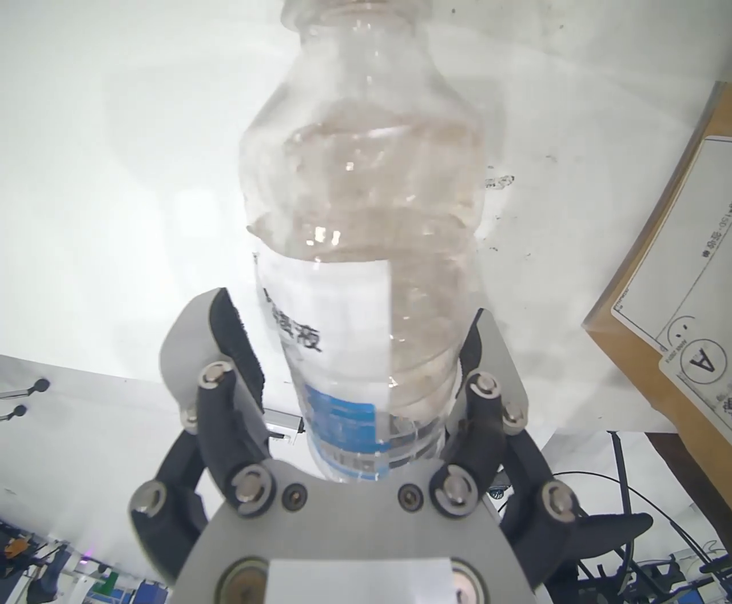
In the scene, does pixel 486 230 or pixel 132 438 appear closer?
pixel 486 230

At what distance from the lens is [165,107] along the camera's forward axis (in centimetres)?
9.4

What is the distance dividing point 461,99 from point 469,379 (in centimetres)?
9.5

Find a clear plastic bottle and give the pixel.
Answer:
(366, 230)

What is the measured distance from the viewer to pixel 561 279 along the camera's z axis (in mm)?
124

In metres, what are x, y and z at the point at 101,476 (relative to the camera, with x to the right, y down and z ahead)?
(-1.763, 1.195, 1.736)

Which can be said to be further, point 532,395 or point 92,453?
point 92,453

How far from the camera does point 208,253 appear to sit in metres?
0.127

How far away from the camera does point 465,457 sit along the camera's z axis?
0.069 meters

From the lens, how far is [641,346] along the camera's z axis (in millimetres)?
103

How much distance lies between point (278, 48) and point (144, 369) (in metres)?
0.196

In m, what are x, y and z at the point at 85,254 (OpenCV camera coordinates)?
(-0.137, -0.026, 0.130)

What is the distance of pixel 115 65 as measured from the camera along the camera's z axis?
8.6cm

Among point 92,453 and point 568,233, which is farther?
point 92,453

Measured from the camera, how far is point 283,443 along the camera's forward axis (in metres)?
1.253

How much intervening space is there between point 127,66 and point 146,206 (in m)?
0.051

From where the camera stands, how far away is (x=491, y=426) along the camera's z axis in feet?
0.251

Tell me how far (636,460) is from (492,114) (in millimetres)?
1970
